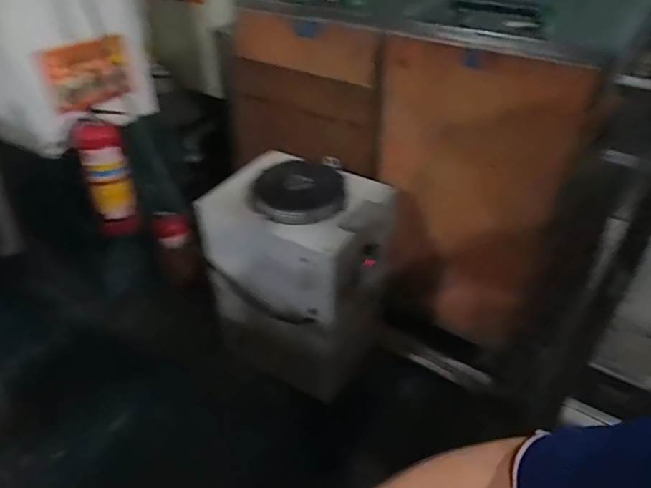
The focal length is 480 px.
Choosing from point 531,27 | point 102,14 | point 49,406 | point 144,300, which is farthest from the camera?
point 144,300

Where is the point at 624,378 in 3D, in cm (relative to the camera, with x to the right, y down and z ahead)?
(53.8, 24.3, 86.2)

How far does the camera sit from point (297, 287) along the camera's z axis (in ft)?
4.410

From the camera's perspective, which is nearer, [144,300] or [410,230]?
[410,230]

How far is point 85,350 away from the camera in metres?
1.748

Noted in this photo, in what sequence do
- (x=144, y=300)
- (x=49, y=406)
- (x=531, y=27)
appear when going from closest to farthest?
(x=531, y=27), (x=49, y=406), (x=144, y=300)

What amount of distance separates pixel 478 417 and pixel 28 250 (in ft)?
6.254

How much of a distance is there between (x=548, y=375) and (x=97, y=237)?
1723mm

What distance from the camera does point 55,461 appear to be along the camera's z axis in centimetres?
161.0

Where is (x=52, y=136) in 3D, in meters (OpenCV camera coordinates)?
(-0.910, -0.359, 1.591)

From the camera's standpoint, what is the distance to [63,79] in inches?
58.25

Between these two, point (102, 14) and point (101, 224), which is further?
point (101, 224)

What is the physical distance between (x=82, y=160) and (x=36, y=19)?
413 millimetres

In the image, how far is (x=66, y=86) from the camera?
1493 millimetres

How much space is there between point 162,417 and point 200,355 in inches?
10.14

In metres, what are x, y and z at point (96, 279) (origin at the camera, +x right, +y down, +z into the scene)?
(-0.883, 0.137, 1.841)

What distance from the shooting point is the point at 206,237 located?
1408mm

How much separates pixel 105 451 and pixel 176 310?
0.546 m

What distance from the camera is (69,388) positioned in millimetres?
1669

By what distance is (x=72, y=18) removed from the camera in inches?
55.52

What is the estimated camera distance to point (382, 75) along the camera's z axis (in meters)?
1.503

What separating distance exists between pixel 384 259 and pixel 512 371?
629 millimetres

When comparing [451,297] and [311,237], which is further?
[451,297]
